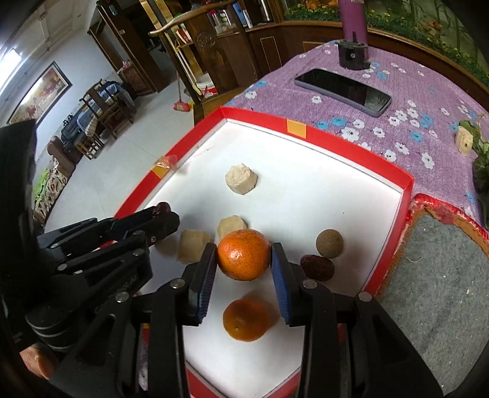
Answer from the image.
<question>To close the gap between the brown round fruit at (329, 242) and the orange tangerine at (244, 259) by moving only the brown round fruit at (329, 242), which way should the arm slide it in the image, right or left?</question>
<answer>left</answer>
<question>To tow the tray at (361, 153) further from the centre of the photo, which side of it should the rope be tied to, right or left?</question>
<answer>right</answer>
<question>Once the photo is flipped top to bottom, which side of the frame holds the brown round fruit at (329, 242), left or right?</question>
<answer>right</answer>
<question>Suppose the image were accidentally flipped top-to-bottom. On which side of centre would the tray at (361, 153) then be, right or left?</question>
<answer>right</answer>
